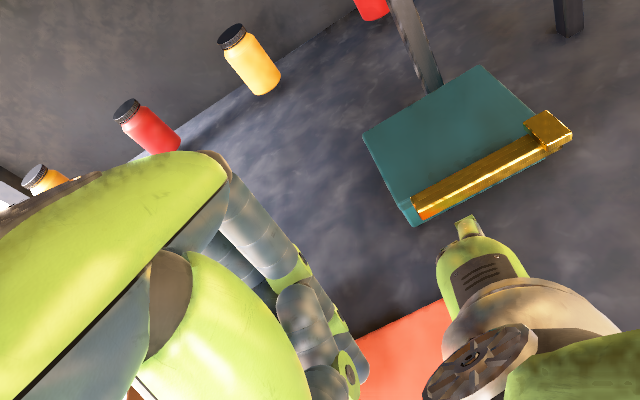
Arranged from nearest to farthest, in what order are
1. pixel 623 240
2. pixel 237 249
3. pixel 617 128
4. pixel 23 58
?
pixel 237 249 → pixel 623 240 → pixel 617 128 → pixel 23 58

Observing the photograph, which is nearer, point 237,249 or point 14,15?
point 237,249

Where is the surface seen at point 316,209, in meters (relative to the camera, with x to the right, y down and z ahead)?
(-0.005, 0.013, 0.561)

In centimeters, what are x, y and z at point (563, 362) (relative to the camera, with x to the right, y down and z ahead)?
(4.4, 2.9, 7.3)

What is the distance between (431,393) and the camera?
0.347 feet

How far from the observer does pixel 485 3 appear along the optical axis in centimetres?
63.8

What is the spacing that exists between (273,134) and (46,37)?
47.4 cm

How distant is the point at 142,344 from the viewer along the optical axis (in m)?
0.068

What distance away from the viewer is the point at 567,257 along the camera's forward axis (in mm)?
365

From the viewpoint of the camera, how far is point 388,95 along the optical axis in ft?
2.056

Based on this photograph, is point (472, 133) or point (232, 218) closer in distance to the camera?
point (232, 218)

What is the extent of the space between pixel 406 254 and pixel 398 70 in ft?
1.102

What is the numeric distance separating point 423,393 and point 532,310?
0.156 feet

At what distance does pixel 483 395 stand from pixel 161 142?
813mm

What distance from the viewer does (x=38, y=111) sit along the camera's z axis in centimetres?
85.6

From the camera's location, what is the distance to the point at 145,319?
6.9 centimetres

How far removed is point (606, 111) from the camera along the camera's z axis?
42.9 centimetres

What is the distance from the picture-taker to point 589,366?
6.8cm

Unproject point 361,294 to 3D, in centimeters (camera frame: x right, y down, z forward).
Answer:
(4.6, 10.5, 44.9)

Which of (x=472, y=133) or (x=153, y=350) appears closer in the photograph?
(x=153, y=350)

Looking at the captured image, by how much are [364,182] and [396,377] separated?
258 millimetres

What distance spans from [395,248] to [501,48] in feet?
1.076

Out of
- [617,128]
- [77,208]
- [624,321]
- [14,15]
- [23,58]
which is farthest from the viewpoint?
[23,58]
